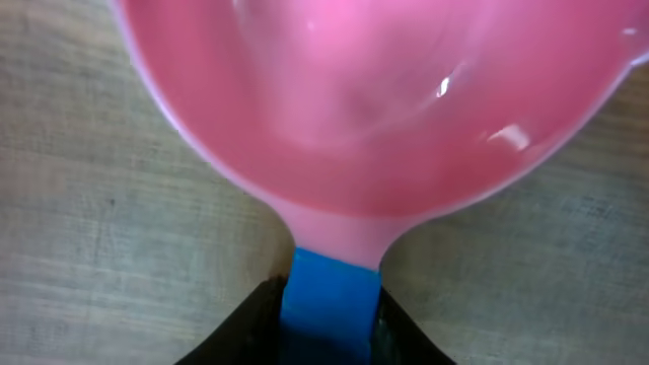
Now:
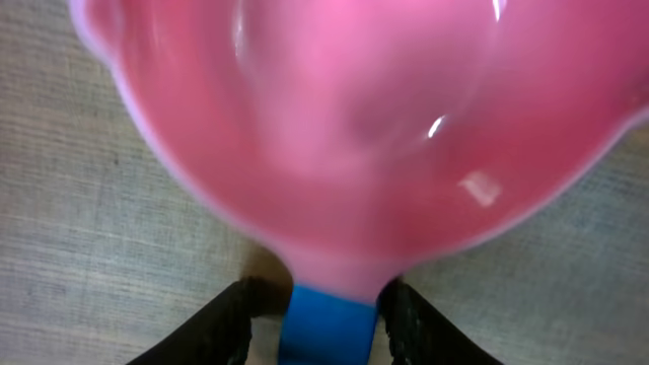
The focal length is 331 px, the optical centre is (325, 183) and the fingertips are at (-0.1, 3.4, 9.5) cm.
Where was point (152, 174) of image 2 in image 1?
[147, 212]
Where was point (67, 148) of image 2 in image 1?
[66, 191]
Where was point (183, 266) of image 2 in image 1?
[179, 298]
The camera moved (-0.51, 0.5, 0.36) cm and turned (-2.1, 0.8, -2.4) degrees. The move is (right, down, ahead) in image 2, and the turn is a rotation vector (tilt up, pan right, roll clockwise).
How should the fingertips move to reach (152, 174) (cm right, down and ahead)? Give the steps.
Match in image 1: (147, 212)
Lens distortion: small
Without the rotation = (147, 212) rotated by (2.1, -0.8, 2.4) degrees = (141, 192)
Disparity in y = 192 − 174 = 18 px
Pixels from centre = 192 − 183 = 9 px
Depth = (focal length × move down − pixels from centre × move ahead) / disparity = (331 × 0.5 − 9 × 0.36) / 18 = (165.5 − 3.24) / 18 = 162.26 / 18 = 9.0 cm
Right of the camera = (x − centre x) × depth / focal length = (152 − 325) × 9.0 / 331 = -4.7 cm
Down from the camera = (y − centre y) × depth / focal length = (174 − 183) × 9.0 / 331 = -0.2 cm
From the fingertips = (right, down, depth) − fingertips = (-4.7, -0.2, 9.0) − (-0.1, 3.4, 9.5) = (-4.6, -3.6, -0.5) cm
Between the fingers? no
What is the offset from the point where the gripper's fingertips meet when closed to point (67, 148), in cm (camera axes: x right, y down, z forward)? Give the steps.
Match in image 1: (66, 191)
Lens distortion: small
Without the rotation = (66, 191) rotated by (2.1, -0.8, 2.4) degrees = (59, 168)
Disparity in y = 168 − 148 = 20 px
Pixels from centre = 168 − 183 = -15 px
Depth = (focal length × move down − pixels from centre × move ahead) / disparity = (331 × 0.5 − (-15) × 0.36) / 20 = (165.5 − (-5.4)) / 20 = 170.9 / 20 = 8.5 cm
Right of the camera = (x − centre x) × depth / focal length = (67 − 325) × 8.5 / 331 = -6.6 cm
Down from the camera = (y − centre y) × depth / focal length = (148 − 183) × 8.5 / 331 = -0.9 cm
From the fingertips = (right, down, depth) − fingertips = (-6.6, -0.9, 8.5) − (-0.1, 3.4, 9.5) = (-6.5, -4.3, -1.0) cm
Between the fingers? no
